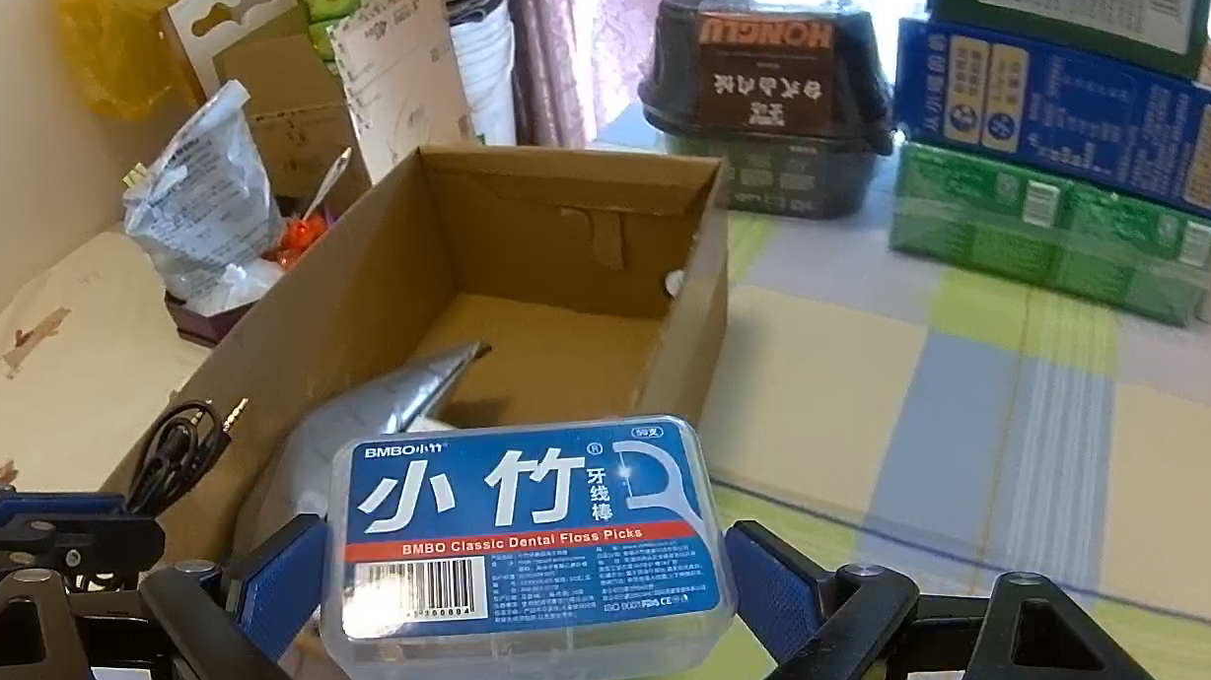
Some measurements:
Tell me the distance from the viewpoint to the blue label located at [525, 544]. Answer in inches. About 4.8 in.
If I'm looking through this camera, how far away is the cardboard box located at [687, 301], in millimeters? About 333 mm.
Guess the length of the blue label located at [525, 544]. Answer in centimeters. About 6.3 cm.
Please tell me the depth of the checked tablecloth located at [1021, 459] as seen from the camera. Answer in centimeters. About 35.9 cm.
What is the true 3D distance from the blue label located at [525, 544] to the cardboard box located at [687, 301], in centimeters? About 23.1 cm.
